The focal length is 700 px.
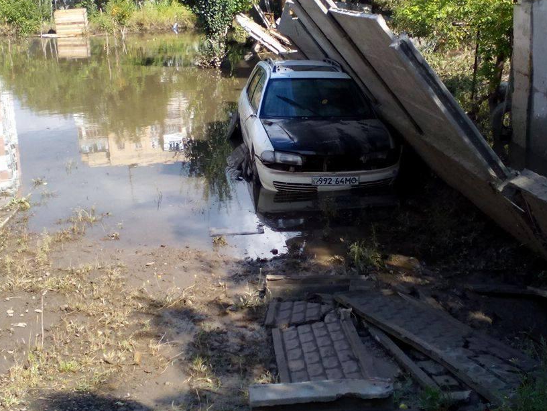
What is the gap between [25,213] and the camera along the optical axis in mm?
9061

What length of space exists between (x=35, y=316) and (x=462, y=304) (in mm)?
3666

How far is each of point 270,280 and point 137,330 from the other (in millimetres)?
1355

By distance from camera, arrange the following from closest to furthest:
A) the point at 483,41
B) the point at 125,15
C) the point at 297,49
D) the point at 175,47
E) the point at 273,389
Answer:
1. the point at 273,389
2. the point at 483,41
3. the point at 297,49
4. the point at 175,47
5. the point at 125,15

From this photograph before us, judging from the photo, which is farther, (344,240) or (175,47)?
(175,47)

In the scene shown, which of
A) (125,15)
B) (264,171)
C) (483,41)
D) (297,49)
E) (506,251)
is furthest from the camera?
(125,15)

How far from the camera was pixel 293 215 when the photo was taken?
8808mm

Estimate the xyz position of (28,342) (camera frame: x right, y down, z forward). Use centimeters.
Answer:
(-194, 108, 558)

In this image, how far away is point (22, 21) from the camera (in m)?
36.3

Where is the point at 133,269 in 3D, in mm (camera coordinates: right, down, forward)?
(-1424, 650, 7165)

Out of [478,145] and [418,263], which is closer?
[478,145]

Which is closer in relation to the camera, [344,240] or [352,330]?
[352,330]

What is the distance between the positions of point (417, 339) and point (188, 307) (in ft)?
6.98

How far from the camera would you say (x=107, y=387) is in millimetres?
4904

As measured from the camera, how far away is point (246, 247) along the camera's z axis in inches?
309

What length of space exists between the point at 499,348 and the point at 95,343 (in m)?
3.02

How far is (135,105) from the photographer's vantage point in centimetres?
1707

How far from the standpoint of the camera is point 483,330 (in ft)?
18.2

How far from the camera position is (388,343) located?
522 centimetres

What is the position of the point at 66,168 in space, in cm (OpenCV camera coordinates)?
(-334, -59, 1126)

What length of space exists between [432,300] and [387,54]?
7.69 ft

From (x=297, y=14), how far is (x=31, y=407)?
8368mm

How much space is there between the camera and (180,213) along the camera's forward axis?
9062mm
